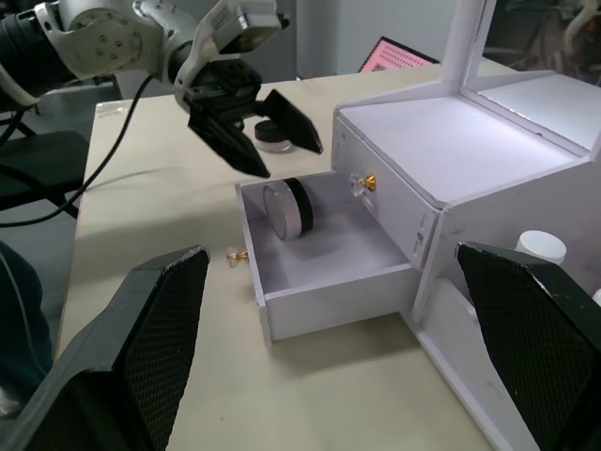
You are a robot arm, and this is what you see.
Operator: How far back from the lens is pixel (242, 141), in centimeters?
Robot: 29.8 centimeters
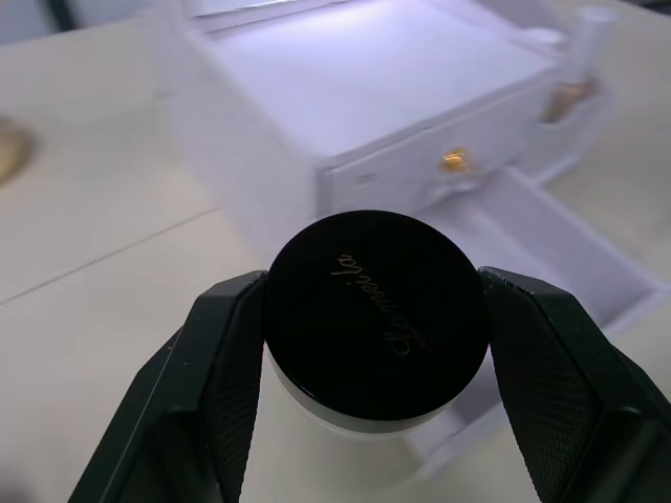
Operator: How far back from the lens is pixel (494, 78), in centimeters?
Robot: 22.0 centimeters
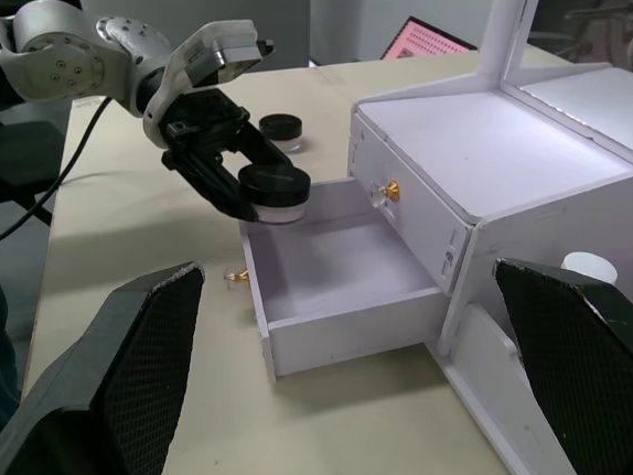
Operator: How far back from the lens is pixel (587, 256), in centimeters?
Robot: 21.1 centimeters
